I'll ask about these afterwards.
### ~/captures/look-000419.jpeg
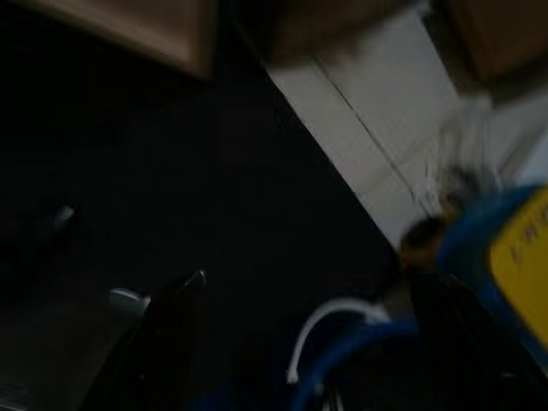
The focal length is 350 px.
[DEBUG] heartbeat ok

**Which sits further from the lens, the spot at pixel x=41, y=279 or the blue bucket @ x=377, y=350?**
The spot at pixel x=41, y=279

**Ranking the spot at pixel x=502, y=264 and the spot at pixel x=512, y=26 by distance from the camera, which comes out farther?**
The spot at pixel x=512, y=26

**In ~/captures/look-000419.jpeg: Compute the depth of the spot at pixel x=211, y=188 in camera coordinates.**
66 centimetres

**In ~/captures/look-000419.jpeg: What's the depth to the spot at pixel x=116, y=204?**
61 centimetres

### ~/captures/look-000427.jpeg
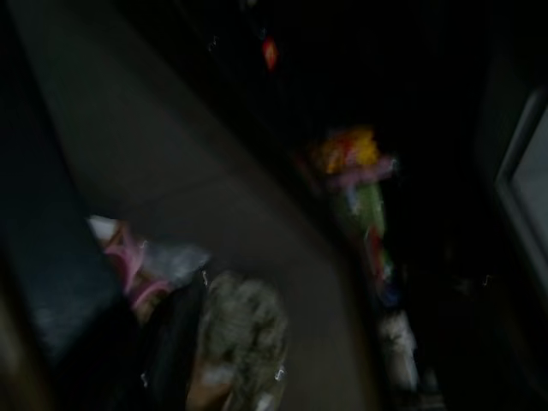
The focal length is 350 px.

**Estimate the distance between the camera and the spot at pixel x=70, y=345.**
7 centimetres

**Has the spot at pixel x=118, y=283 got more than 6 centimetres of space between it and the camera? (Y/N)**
Y

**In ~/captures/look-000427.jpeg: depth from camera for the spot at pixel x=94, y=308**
8 centimetres

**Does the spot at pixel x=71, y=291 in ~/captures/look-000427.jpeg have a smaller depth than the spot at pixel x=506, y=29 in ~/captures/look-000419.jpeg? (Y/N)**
Y

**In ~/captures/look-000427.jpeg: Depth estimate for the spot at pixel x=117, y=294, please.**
8 centimetres

